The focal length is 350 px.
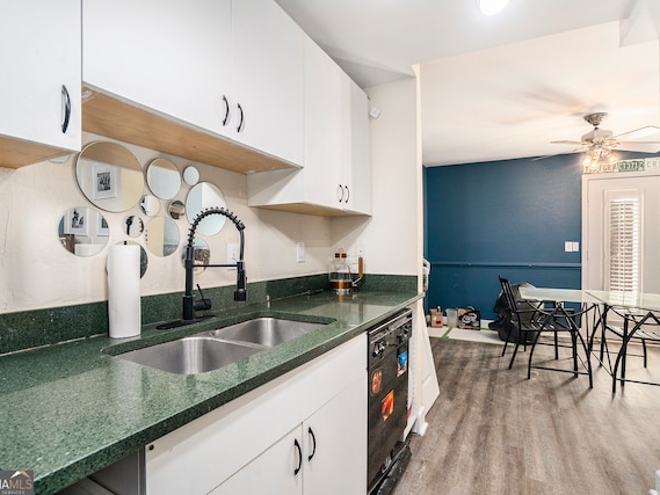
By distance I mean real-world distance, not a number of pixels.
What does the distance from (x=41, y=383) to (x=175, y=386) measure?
300mm

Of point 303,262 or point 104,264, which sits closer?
point 104,264

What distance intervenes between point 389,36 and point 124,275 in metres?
1.69

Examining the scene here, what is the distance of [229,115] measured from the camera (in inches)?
48.7

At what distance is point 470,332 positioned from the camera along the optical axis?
4695 millimetres

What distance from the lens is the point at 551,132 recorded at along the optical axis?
3.86 m

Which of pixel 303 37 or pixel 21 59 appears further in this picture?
pixel 303 37

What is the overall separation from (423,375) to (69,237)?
235cm

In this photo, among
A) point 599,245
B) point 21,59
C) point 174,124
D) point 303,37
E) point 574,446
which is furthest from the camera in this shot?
point 599,245

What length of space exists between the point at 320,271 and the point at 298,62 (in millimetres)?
1309

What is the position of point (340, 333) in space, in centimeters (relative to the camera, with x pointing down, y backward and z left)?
(30, -122, -4)

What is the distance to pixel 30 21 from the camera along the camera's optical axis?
732 millimetres

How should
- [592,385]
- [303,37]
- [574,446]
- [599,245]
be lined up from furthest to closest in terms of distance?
[599,245] → [592,385] → [574,446] → [303,37]

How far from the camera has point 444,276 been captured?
541cm

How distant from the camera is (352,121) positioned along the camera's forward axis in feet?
6.98

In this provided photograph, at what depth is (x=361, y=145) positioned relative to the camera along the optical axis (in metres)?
2.23

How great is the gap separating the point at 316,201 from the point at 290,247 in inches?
18.4

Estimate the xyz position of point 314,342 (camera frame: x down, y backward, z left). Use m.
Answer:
(0.30, -1.10, 0.05)

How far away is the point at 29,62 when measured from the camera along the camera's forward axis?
729 mm

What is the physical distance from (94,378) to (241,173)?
1.19 meters

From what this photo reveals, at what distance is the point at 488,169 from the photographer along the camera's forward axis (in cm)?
514

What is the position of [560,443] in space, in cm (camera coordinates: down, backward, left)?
(121, -213, -142)

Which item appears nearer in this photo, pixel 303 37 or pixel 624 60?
pixel 303 37
